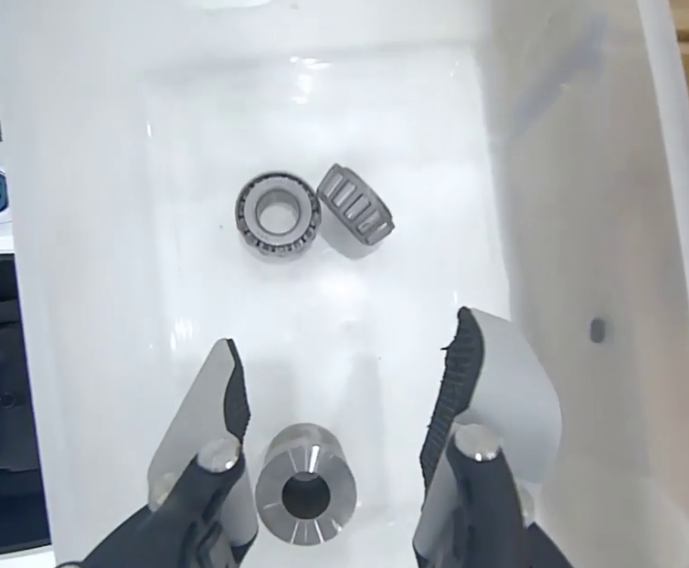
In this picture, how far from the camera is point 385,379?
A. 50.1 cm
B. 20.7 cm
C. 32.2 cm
B
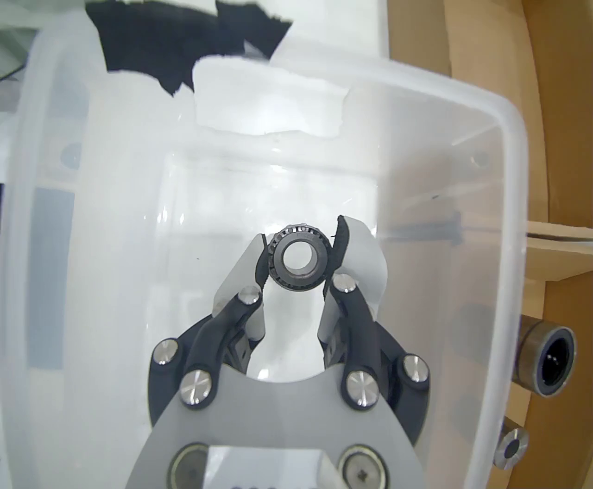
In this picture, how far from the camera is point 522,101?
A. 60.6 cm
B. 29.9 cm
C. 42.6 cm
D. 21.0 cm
D
